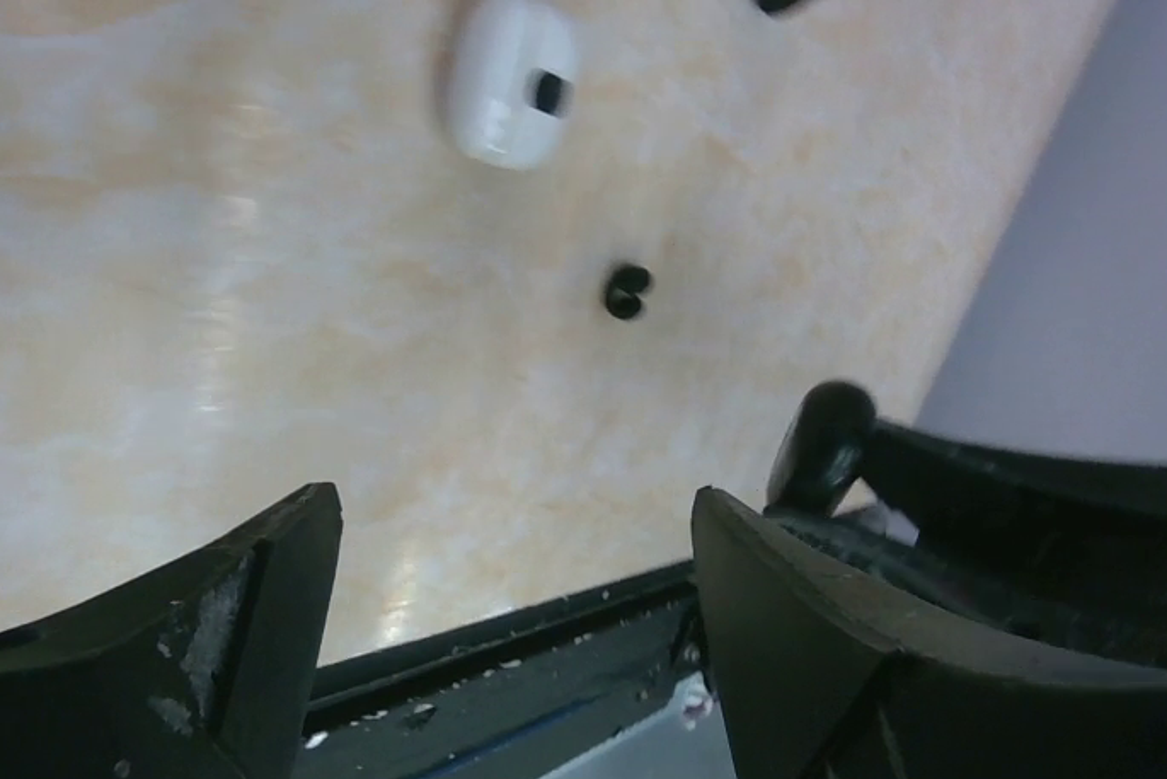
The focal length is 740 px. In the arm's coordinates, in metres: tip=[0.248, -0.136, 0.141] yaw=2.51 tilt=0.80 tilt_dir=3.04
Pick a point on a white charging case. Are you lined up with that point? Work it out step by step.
White charging case: pixel (515, 58)
Where the gripper would land, going straight down: (243, 325)
Error right in the image ≈ 0.089 m
Error up in the image ≈ 0.075 m
Image right, in the arm's axes = (cos(yaw), sin(yaw)) = (cos(2.51), sin(2.51)) = (-0.807, 0.590)
Image up, in the arm's axes = (-sin(yaw), cos(yaw)) = (-0.590, -0.807)
Move = error right × image right + error up × image up = 0.089 × (-0.807, 0.590) + 0.075 × (-0.590, -0.807) = (-0.116, -0.008) m
Goal = tip + move = (0.248, -0.136) + (-0.116, -0.008) = (0.132, -0.144) m
Length of the move = √((-0.116)² + (-0.008)²) = 0.116 m
Lined up (within 0.02 m)? 0.116 ≥ 0.02, so no
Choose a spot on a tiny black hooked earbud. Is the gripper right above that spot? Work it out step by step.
Tiny black hooked earbud: pixel (631, 280)
Where the gripper would land, going straight down: (243, 325)
Error right in the image ≈ 0.176 m
Error up in the image ≈ -0.021 m (measured parallel to the ground, though from here the point appears above the landing spot)
Image right, in the arm's axes = (cos(yaw), sin(yaw)) = (cos(2.51), sin(2.51)) = (-0.807, 0.590)
Image up, in the arm's axes = (-sin(yaw), cos(yaw)) = (-0.590, -0.807)
Move = error right × image right + error up × image up = 0.176 × (-0.807, 0.590) + (-0.021) × (-0.590, -0.807) = (-0.130, 0.121) m
Goal = tip + move = (0.248, -0.136) + (-0.130, 0.121) = (0.118, -0.015) m
Length of the move = √((-0.130)² + 0.121²) = 0.178 m
Lined up (within 0.02 m)? 0.178 ≥ 0.02, so no
